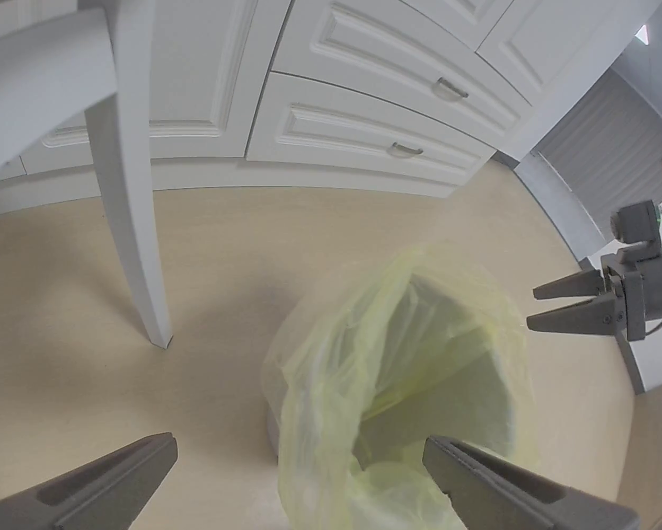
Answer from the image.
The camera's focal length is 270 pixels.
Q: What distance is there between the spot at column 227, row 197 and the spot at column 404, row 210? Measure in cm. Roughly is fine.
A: About 52 centimetres.
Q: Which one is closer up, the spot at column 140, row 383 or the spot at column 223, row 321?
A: The spot at column 140, row 383.
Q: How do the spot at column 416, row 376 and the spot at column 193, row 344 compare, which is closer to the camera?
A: The spot at column 416, row 376.
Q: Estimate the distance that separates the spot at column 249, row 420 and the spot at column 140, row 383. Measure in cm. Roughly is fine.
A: About 16 centimetres.
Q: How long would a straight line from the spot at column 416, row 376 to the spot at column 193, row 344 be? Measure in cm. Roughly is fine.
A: About 31 centimetres.
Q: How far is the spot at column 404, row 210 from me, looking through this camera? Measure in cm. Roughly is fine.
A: About 83 centimetres.
